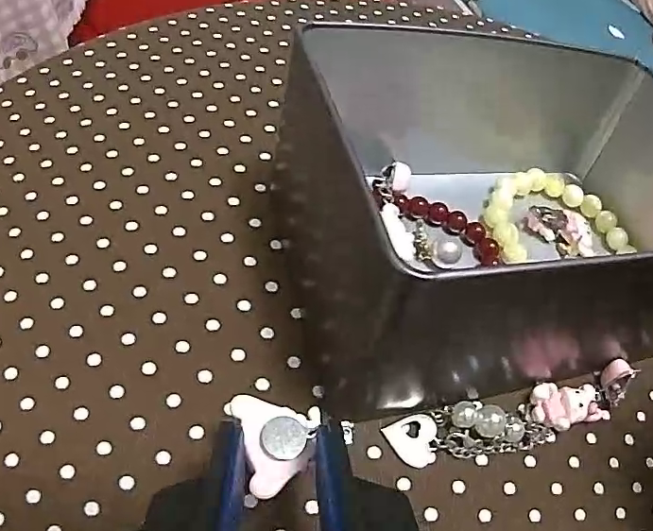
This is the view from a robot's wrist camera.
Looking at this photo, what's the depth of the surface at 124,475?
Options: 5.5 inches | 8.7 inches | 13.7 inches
5.5 inches

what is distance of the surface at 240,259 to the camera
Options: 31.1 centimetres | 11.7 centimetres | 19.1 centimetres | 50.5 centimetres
19.1 centimetres

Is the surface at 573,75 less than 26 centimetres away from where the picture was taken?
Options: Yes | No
Yes

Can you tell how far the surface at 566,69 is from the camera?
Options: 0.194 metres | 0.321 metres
0.194 metres

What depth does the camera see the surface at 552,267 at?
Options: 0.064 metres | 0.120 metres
0.120 metres

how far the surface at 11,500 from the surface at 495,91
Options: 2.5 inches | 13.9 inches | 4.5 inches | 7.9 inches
7.9 inches

